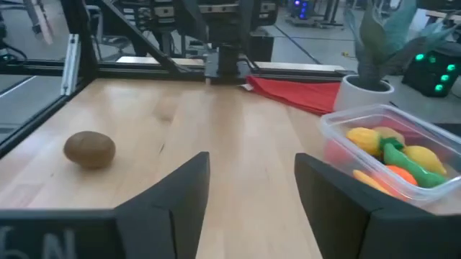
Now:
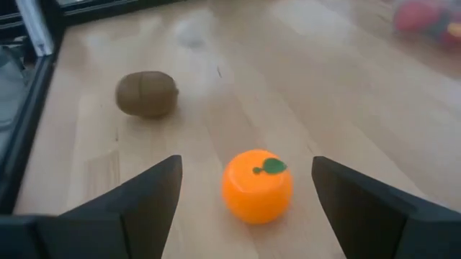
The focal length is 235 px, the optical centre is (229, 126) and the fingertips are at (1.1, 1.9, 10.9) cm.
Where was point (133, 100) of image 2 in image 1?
[72, 150]
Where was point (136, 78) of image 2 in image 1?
[83, 135]
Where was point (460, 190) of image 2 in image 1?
out of view
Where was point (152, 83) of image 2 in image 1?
[93, 142]
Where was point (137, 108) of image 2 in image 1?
[73, 157]
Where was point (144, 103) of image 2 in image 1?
[80, 154]
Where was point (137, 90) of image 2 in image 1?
[78, 143]
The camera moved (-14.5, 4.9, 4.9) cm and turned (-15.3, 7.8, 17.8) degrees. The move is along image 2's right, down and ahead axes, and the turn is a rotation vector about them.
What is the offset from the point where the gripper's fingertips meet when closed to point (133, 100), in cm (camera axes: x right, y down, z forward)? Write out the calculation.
Same point in image 1: (72, 150)
Lens distortion: small
Without the rotation = (72, 150) rotated by (15.3, -7.8, -17.8) degrees = (32, 144)
Shift in x = 32 - 133 = -101 px
Pixels from centre = 32 - 229 = -197 px
Depth = (focal length * move right - pixels from centre * move ahead) / shift = (235 * (-14.5) - (-197) * 4.9) / (-101) = (-3407.5 - (-965.3)) / (-101) = -2442.2 / (-101) = 24.2 cm
Right of the camera = (x - centre x) * depth / focal length = (133 - 229) * 24.2 / 235 = -9.9 cm
Down from the camera = (y - centre y) * depth / focal length = (100 - 126) * 24.2 / 235 = -2.7 cm
Offset = (right, down, depth) - fingertips = (-9.9, -2.7, 24.2) - (1.1, 1.9, 10.9) = (-11.0, -4.6, 13.3) cm
Would the fingertips close on that exact spot? no
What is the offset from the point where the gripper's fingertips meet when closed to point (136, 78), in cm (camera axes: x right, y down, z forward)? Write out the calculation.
Same point in image 1: (83, 135)
Lens distortion: small
Without the rotation = (83, 135) rotated by (15.3, -7.8, -17.8) degrees = (36, 125)
Shift in x = 36 - 136 = -100 px
Pixels from centre = 36 - 229 = -193 px
Depth = (focal length * move right - pixels from centre * move ahead) / shift = (235 * (-14.5) - (-193) * 4.9) / (-100) = (-3407.5 - (-945.7)) / (-100) = -2461.8 / (-100) = 24.6 cm
Right of the camera = (x - centre x) * depth / focal length = (136 - 229) * 24.6 / 235 = -9.7 cm
Down from the camera = (y - centre y) * depth / focal length = (78 - 126) * 24.6 / 235 = -5.0 cm
Offset = (right, down, depth) - fingertips = (-9.7, -5.0, 24.6) - (1.1, 1.9, 10.9) = (-10.8, -6.9, 13.7) cm
Would the fingertips close on that exact spot? no
